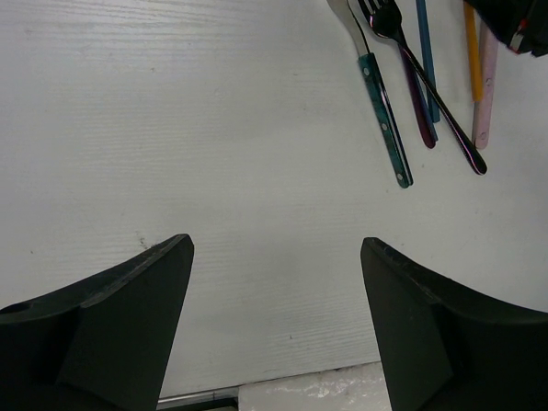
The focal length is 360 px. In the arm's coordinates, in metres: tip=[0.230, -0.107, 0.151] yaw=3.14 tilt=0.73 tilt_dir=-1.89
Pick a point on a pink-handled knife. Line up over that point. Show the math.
Pink-handled knife: pixel (487, 44)
Where the gripper would land: (236, 190)
Gap right in the picture ≈ 0.209 m
Gap up in the picture ≈ 0.117 m
Picture right, in the arm's axes = (cos(yaw), sin(yaw)) = (cos(3.14), sin(3.14)) = (-1.000, 0.002)
Picture up, in the arm's axes = (-sin(yaw), cos(yaw)) = (-0.002, -1.000)
Move = gap right * picture right + gap up * picture up = 0.209 * (-1.000, 0.002) + 0.117 * (-0.002, -1.000) = (-0.209, -0.117) m
New position = tip + move = (0.230, -0.107) + (-0.209, -0.117) = (0.021, -0.224) m
Length of the move = sqrt((-0.209)^2 + (-0.117)^2) = 0.240 m
Lined up already (within 0.02 m)? 0.240 >= 0.02, so no
